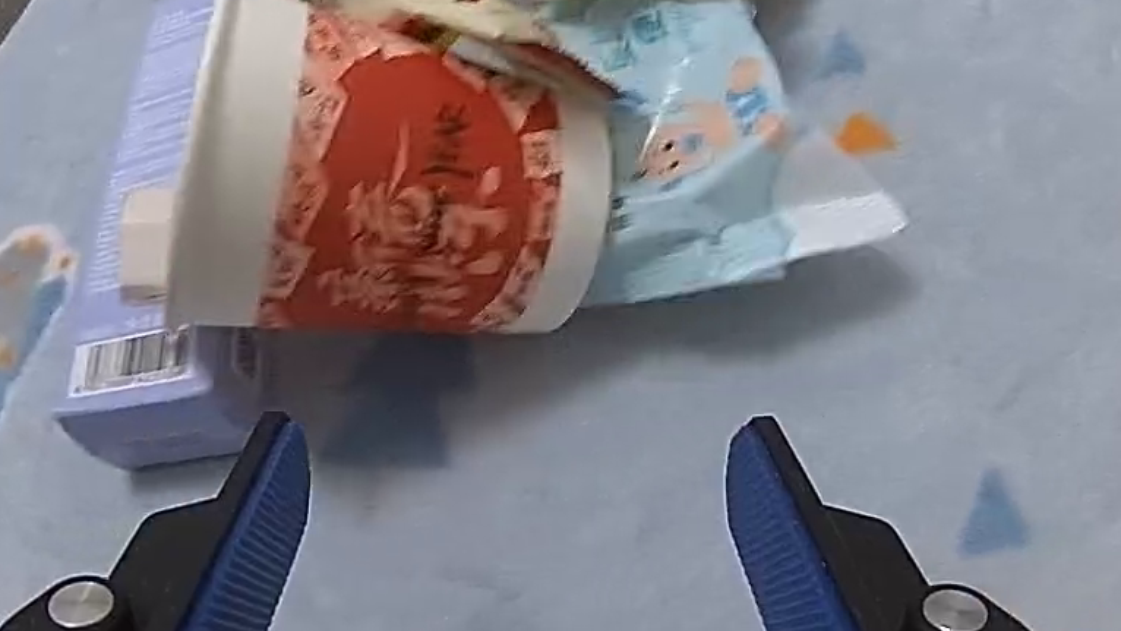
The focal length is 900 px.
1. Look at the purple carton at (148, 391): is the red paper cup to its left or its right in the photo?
right
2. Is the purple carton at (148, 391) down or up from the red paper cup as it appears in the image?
down
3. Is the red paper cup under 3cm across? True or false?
false
